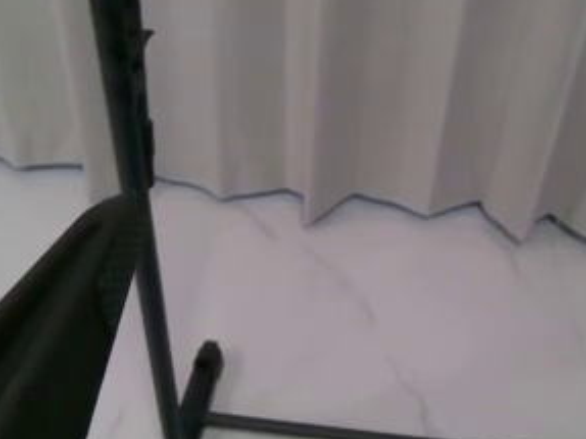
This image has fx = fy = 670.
| the spot at column 303, row 235 depth from viewpoint | 4.2 feet |
| the spot at column 231, row 244 distance from viewpoint | 4.1 feet |
| closer to viewer the spot at column 268, row 68 vs the spot at column 360, row 401 | The spot at column 360, row 401 |
| the spot at column 256, row 35 distance from lens | 3.8 feet |
